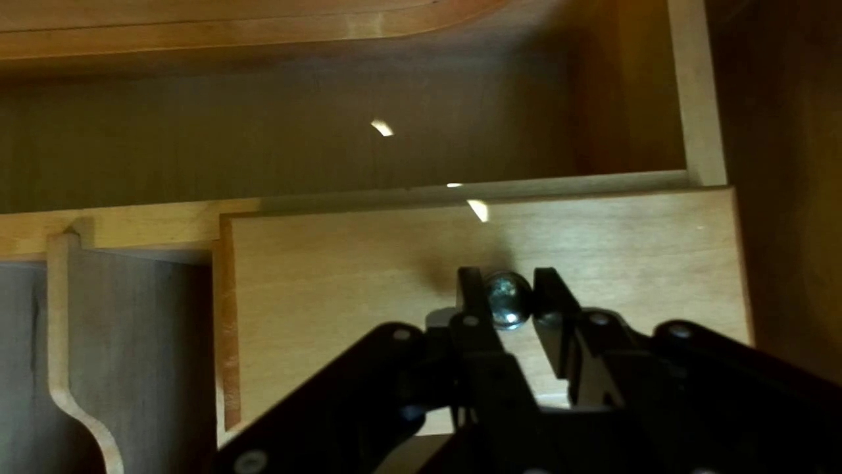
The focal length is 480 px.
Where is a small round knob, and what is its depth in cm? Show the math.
Pixel: (508, 303)
Opposite edges: (508, 271), (513, 329)
Size in pixels = √((513 − 508)² + (329 − 271)²) = 58 px
Actual size ≈ 2.1 cm
Depth = focal length × actual size ÷ size in pixels = 480 × 2.1 ÷ 58 = 17.4 cm
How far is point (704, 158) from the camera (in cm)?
21.5
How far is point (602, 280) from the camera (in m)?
0.196
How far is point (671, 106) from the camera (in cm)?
22.6
